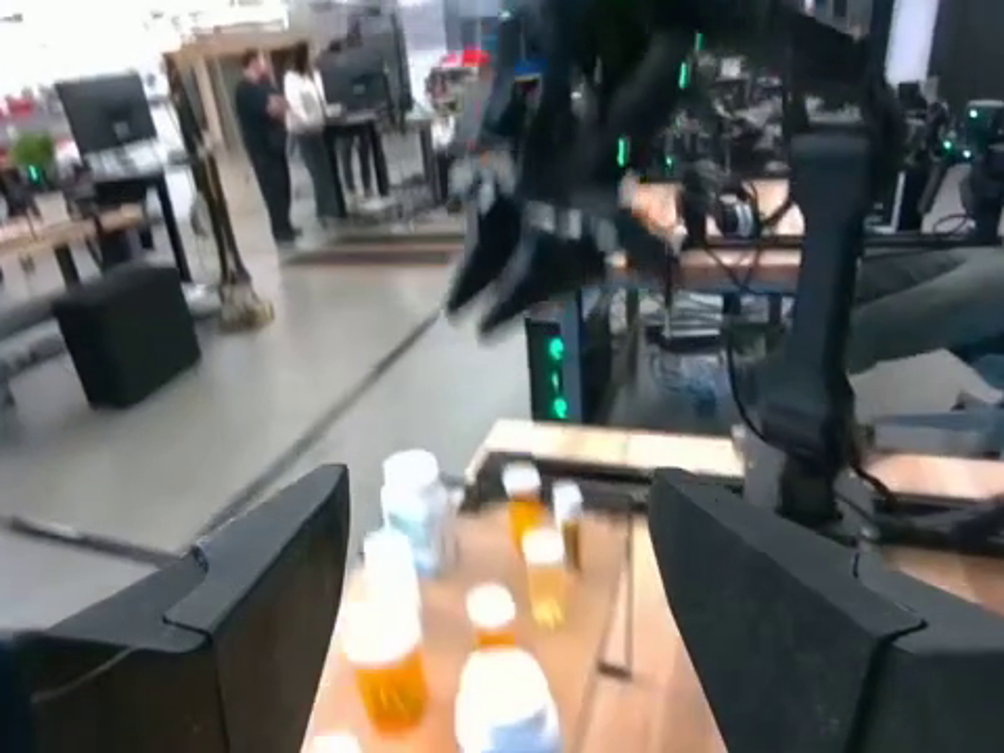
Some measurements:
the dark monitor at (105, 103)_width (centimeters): 43
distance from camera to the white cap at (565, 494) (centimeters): 49
